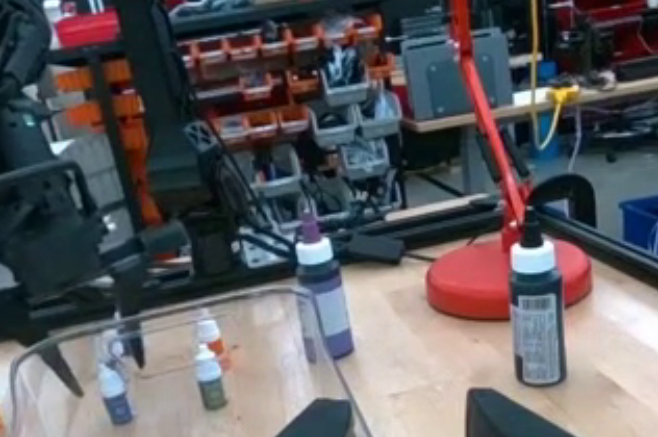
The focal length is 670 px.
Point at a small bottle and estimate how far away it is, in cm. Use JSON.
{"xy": [538, 281], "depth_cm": 43.9}
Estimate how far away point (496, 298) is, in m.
0.569
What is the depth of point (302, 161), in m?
2.451
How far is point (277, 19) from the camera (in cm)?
227.8
